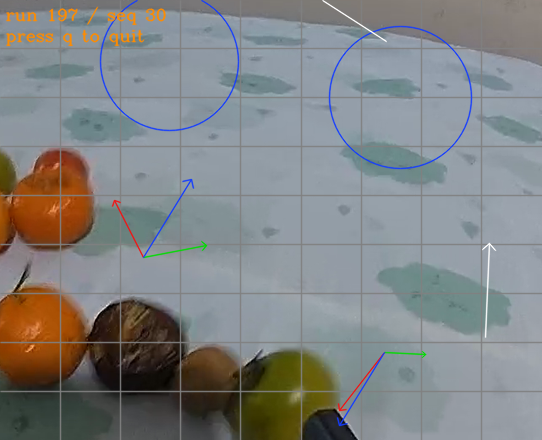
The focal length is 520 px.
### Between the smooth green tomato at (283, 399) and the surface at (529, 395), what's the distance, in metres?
~0.124 meters

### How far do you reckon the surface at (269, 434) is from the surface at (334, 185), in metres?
~0.184 meters

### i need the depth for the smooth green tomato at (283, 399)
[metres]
~0.159 meters

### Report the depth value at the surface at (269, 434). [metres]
~0.160 meters

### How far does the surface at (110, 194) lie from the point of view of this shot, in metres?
~0.290 meters

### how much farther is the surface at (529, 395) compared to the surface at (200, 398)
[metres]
~0.028 meters

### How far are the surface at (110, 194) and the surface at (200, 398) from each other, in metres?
~0.155 meters

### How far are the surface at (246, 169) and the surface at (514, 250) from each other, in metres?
~0.170 meters

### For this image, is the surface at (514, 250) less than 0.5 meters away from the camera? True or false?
true

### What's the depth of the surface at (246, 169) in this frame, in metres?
~0.323 meters

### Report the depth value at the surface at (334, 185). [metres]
~0.317 meters

